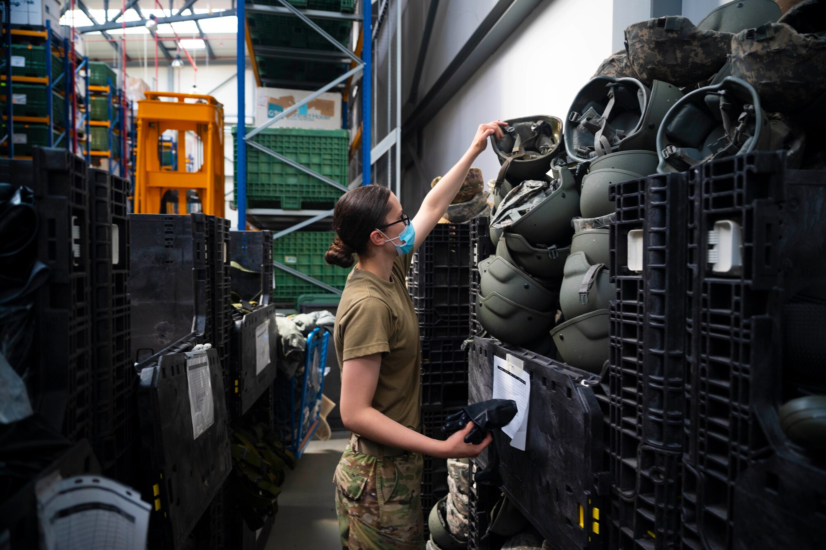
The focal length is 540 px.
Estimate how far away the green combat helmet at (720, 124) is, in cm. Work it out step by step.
Edge pixels: (656, 145), (767, 117)
True span ≈ 27.7 cm
Span in pixels = sqrt((767 - 656)^2 + (145 - 117)^2) = 114 px
Distance = focal length * true span / span in pixels = 540 * 27.7 / 114 = 131.2 cm
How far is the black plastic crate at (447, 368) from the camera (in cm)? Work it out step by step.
Edge pixels: (444, 337), (444, 408)
True span ≈ 34.6 cm
Span in pixels = 408 - 337 = 71 px
Distance = focal length * true span / span in pixels = 540 * 34.6 / 71 = 263.2 cm
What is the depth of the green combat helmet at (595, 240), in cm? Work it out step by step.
Edge pixels: (607, 214), (608, 268)
True span ≈ 14.9 cm
Span in pixels = sqrt((608 - 607)^2 + (268 - 214)^2) = 54 px
Distance = focal length * true span / span in pixels = 540 * 14.9 / 54 = 149.0 cm
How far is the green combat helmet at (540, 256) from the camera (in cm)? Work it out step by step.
Edge pixels: (502, 235), (569, 250)
True span ≈ 22.1 cm
Span in pixels = sqrt((569 - 502)^2 + (250 - 235)^2) = 69 px
Distance = focal length * true span / span in pixels = 540 * 22.1 / 69 = 173.0 cm
